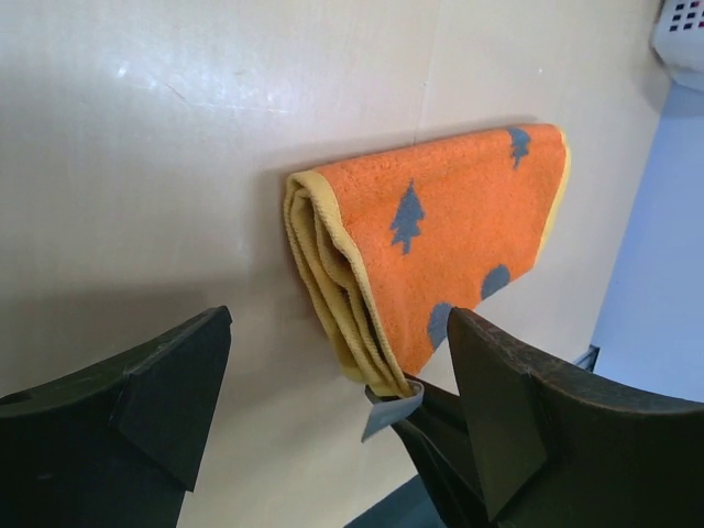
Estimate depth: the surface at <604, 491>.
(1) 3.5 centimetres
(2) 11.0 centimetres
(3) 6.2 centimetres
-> 3
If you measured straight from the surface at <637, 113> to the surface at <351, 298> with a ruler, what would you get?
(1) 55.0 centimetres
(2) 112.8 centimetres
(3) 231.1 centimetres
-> 1
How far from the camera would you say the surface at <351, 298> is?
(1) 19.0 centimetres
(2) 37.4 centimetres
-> 1
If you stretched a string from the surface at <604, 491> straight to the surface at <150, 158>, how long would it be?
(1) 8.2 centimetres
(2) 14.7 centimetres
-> 2
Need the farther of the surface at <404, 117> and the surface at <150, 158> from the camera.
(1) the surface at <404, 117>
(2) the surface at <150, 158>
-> 1
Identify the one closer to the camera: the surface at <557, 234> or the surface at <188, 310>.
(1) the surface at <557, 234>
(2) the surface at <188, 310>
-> 2
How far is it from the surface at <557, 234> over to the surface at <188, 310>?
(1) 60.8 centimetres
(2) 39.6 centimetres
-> 2
